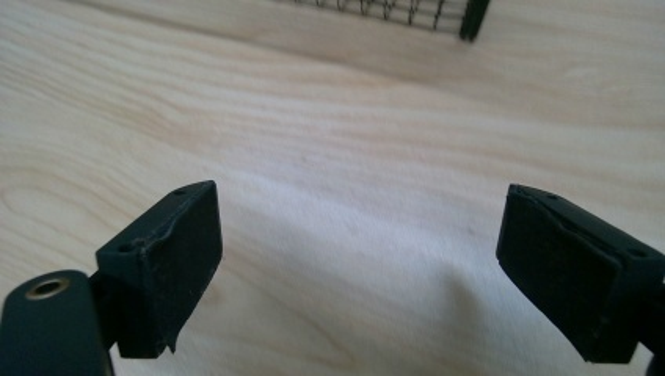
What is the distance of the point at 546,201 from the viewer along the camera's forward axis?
0.244ft

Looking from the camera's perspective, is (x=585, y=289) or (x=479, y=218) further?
(x=479, y=218)

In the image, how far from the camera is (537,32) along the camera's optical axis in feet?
0.572

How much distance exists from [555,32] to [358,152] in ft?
0.419

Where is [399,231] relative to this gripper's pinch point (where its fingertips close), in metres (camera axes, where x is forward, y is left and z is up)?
(0.011, -0.015, -0.009)

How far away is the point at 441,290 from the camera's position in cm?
11.3

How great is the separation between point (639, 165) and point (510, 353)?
9.4cm

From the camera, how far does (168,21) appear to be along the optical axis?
18.9cm

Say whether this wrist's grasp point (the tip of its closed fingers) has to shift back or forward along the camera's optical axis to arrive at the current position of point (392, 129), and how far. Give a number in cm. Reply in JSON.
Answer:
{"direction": "forward", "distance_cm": 3.4}

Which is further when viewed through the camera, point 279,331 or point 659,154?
point 659,154

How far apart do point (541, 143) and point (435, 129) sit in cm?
4.4

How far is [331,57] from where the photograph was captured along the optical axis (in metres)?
0.170

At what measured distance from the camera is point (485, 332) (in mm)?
106

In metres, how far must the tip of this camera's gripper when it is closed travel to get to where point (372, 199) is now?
0.019

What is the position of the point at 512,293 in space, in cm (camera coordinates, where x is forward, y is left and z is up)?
(11.2, -5.9, -3.5)

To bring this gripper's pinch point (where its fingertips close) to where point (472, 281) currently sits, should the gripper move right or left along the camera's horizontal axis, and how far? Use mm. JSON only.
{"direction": "right", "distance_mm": 38}

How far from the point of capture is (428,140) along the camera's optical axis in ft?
0.468

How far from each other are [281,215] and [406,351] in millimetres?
63

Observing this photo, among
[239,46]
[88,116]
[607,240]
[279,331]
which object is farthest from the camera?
[239,46]

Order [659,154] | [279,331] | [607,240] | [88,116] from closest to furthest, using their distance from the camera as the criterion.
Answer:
[607,240] < [279,331] < [659,154] < [88,116]

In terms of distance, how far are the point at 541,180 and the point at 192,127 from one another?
14.6 cm

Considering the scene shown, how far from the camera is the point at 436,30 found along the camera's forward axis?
17.7 centimetres

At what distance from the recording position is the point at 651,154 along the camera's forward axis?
136 millimetres

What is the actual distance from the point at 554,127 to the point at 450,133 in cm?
4.4

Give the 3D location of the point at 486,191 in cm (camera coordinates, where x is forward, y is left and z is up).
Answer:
(13.0, -5.9, -0.2)

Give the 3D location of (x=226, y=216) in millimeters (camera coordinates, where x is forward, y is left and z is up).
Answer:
(129, 40, -11)

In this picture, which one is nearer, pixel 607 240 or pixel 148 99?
pixel 607 240
